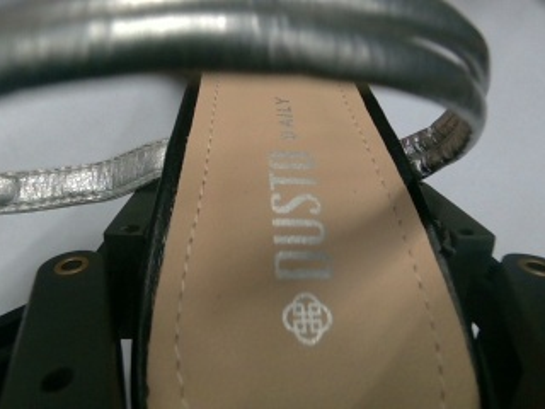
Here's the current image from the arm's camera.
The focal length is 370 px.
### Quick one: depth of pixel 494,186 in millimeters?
141 mm

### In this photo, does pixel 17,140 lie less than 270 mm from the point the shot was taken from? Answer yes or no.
yes

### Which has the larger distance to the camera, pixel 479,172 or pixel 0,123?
pixel 479,172

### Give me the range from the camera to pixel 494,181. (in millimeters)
142 mm

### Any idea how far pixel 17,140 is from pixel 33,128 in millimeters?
6 mm

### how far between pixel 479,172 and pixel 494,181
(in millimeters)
6 mm

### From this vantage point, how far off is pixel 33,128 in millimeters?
121 mm

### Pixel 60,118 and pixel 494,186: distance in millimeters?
159 mm

